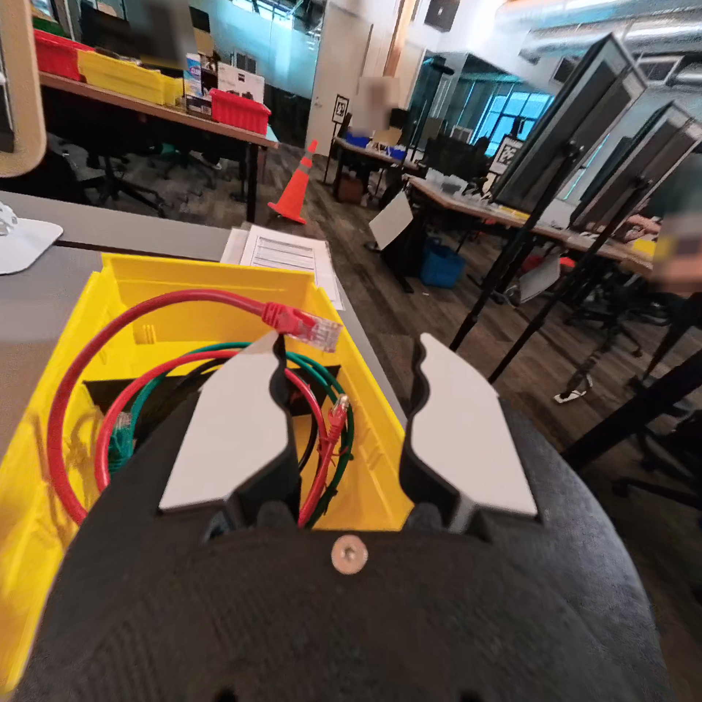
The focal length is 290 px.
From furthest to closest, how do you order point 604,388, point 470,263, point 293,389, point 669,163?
point 470,263 → point 604,388 → point 669,163 → point 293,389

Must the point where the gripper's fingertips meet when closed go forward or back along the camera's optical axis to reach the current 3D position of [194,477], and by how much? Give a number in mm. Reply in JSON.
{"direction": "back", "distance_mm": 79}

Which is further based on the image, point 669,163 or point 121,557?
point 669,163

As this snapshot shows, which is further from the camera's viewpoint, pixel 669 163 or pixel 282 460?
pixel 669 163

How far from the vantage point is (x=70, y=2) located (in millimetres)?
2022

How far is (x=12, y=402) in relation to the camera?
25.3 cm

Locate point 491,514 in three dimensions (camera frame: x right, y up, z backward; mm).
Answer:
(29, -34, -61)

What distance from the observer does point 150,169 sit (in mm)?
2925

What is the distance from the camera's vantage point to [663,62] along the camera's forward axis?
4.584 meters

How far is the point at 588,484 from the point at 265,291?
66.73 inches

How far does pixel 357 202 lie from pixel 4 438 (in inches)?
180.12

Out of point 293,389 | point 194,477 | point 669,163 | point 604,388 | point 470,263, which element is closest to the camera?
point 194,477

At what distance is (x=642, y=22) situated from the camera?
3.860m

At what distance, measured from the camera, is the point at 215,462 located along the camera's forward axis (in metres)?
0.070

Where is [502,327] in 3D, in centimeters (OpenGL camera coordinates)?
(124.8, 19.8, -243.1)

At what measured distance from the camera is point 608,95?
64.5cm

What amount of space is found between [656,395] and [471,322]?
28.12 inches

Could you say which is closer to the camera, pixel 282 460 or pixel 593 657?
pixel 593 657

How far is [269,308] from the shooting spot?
0.118m

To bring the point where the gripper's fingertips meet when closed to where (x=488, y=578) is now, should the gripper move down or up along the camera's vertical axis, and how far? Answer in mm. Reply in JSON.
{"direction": "down", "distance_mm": 44}

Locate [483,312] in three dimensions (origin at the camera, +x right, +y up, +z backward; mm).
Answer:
(1153, 339, -2563)

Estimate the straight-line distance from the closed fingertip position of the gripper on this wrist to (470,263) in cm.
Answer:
388.8

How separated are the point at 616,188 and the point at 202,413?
4.072 feet

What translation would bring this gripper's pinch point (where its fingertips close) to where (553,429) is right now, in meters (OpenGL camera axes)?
(1.092, -0.428, -1.441)

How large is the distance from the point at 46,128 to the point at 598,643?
2545mm

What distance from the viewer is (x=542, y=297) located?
3.257 metres

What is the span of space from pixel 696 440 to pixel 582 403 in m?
0.486
